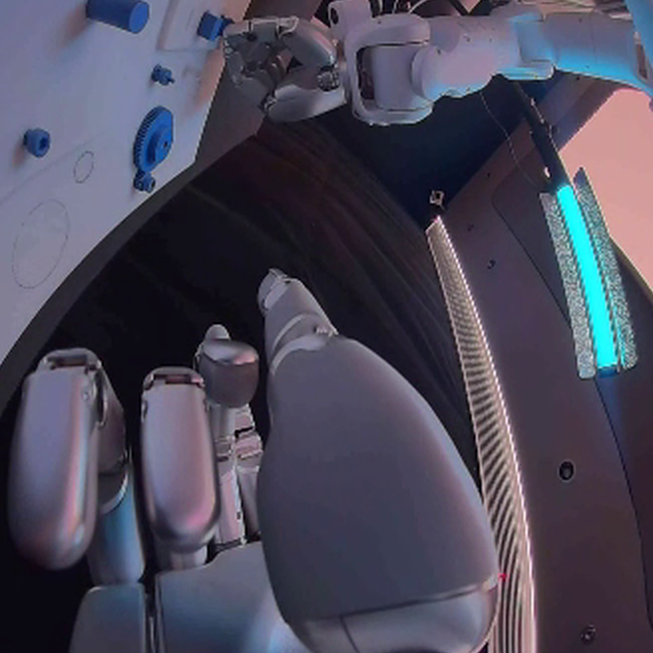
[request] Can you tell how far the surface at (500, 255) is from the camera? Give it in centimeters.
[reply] 228.8 centimeters, roughly.
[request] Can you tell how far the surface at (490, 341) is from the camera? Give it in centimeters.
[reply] 203.1 centimeters, roughly.
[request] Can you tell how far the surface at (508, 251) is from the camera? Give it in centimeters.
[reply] 221.9 centimeters, roughly.
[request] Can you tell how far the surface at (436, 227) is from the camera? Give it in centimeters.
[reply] 333.9 centimeters, roughly.
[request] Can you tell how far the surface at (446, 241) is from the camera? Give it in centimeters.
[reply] 305.3 centimeters, roughly.
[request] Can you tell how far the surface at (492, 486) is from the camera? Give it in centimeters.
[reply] 146.4 centimeters, roughly.
